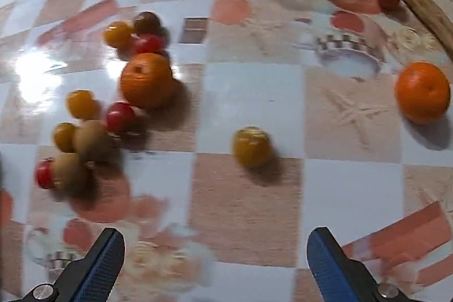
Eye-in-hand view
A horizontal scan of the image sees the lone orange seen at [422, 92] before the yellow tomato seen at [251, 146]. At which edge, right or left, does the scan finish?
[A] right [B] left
[B]
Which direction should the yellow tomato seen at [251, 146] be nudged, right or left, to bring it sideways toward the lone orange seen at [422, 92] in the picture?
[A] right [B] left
[A]
